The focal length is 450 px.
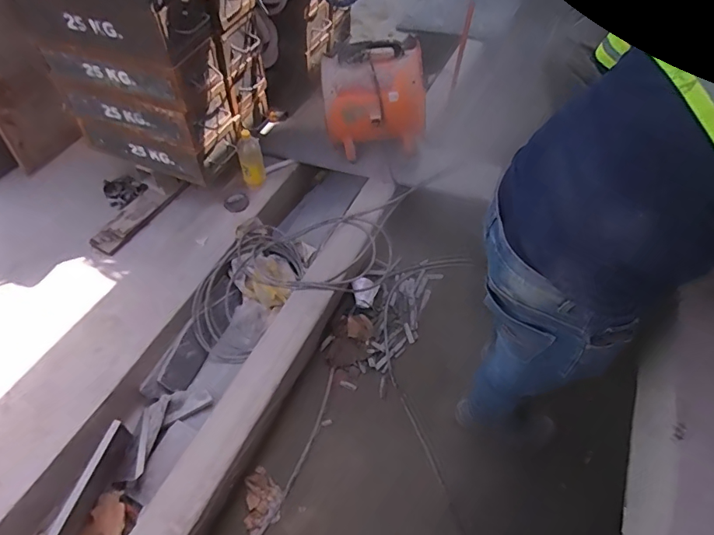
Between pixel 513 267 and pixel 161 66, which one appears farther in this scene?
pixel 161 66

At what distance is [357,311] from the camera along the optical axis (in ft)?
5.348

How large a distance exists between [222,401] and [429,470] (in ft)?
2.050

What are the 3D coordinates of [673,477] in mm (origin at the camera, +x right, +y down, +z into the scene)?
(445, 294, 636)

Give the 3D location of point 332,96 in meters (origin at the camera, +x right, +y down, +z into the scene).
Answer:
(-0.088, -0.615, 1.627)

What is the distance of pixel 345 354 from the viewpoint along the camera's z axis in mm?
1552

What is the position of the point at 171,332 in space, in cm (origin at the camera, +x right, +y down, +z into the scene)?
(-61.1, 21.4, 149.3)

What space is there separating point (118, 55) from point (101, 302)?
76.4 centimetres

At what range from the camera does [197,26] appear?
1319 millimetres

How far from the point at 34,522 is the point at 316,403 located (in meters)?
0.812

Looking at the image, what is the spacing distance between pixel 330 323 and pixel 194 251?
1.831ft

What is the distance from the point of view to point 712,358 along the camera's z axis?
0.757 meters

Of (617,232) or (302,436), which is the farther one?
(302,436)

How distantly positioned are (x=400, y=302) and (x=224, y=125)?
902 mm

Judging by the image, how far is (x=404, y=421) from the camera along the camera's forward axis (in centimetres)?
141.4

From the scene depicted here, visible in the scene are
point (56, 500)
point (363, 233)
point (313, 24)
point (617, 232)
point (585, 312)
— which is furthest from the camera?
point (313, 24)

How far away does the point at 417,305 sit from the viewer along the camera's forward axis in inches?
67.97

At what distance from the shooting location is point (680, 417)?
680mm

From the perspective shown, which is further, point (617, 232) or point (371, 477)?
point (371, 477)

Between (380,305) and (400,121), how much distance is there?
70.7 centimetres

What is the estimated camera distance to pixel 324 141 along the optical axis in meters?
1.740

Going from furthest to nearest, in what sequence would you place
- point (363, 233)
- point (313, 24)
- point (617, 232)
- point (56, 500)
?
point (313, 24) > point (363, 233) > point (56, 500) > point (617, 232)

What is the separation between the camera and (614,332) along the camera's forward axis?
71.9cm
